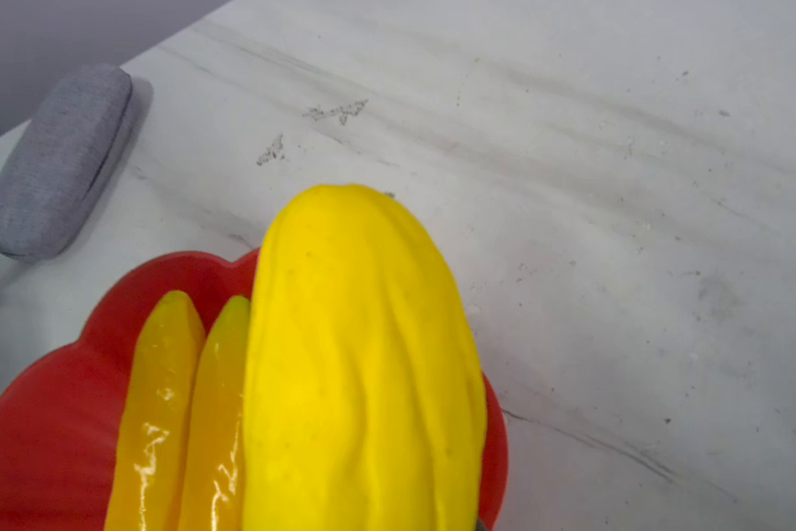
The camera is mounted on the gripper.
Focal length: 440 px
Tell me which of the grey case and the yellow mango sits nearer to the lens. The yellow mango
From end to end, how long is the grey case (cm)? 15.8 centimetres
